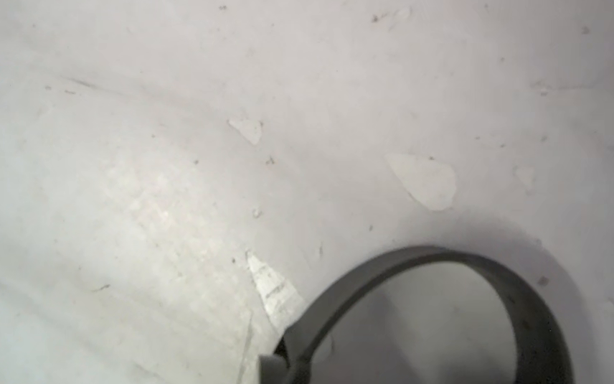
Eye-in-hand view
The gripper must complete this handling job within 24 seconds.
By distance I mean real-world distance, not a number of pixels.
How far from the point at x=282, y=197 is the point at x=408, y=180?
32 millimetres
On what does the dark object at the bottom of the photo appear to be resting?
The dark object appears to be resting on a pale, marked surface.
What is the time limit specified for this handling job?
The specified time limit is 24 seconds.
How far does the point at x=28, y=54 sit from the spot seen at x=544, y=342?
152 millimetres
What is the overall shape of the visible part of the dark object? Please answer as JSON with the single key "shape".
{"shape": "curved loop"}
In this picture, how far from the camera is the point at x=408, y=180?
119 millimetres
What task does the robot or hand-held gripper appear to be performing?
It appears to be approaching or handling a dark, strap-like item, although the exact task is unclear.
